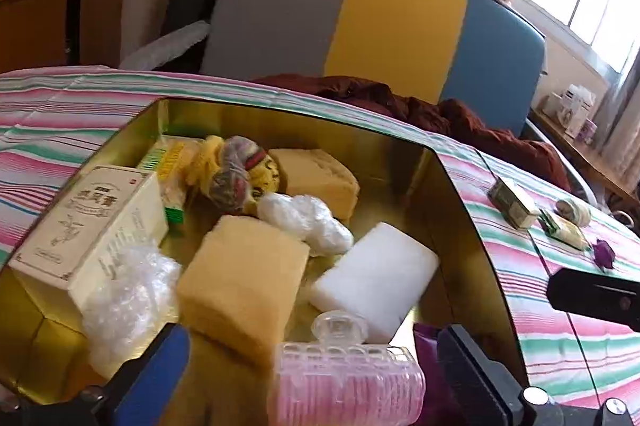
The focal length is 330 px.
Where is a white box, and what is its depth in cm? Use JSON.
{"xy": [112, 209], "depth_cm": 15.0}
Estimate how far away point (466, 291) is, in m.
0.204
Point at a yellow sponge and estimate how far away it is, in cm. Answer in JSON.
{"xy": [239, 285], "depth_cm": 15.0}
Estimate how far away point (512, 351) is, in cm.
14.4
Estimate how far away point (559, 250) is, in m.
0.347
